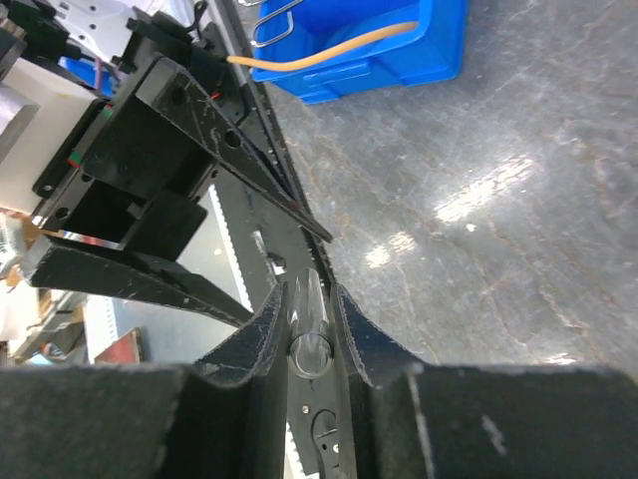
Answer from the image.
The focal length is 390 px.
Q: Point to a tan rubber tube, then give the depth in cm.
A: (333,53), 32.6 cm
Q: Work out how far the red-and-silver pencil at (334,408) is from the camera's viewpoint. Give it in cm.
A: Can't see any red-and-silver pencil
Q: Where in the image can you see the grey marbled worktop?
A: (518,200)
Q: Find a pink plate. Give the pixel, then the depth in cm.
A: Not visible
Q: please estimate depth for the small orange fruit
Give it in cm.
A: Not in this picture
